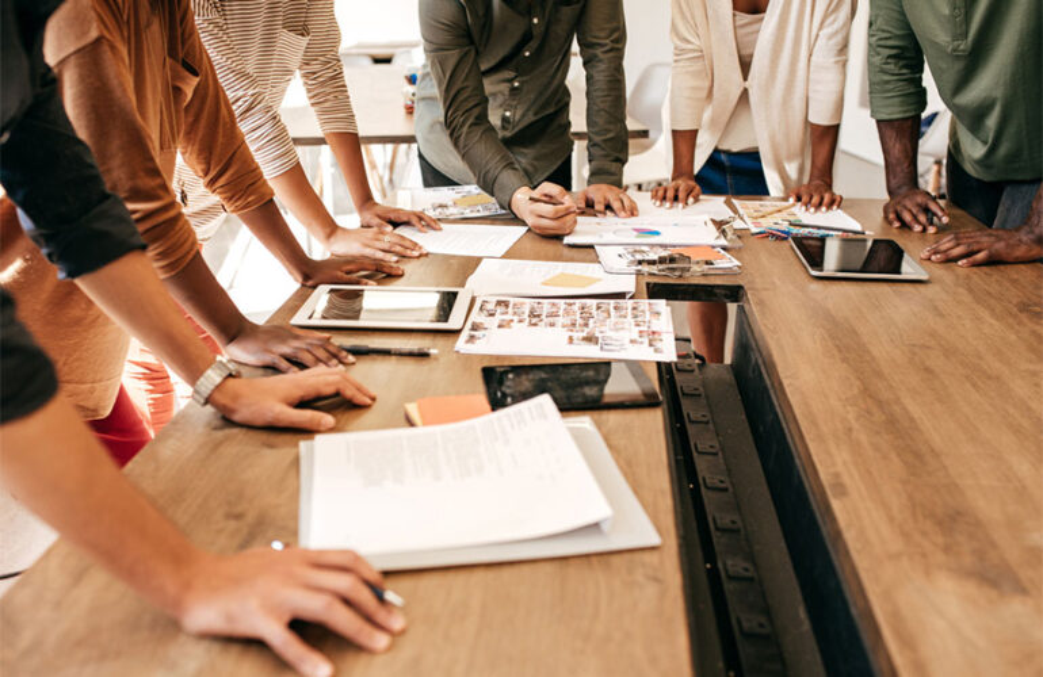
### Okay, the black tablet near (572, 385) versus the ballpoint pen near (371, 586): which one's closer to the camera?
ballpoint pen

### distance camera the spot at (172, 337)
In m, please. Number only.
1.111

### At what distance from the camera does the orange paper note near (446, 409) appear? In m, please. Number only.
1.114

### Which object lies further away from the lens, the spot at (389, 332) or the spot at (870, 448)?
spot at (389, 332)

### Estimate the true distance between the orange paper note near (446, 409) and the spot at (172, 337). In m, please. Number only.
0.335

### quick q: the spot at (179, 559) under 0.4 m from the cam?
nope

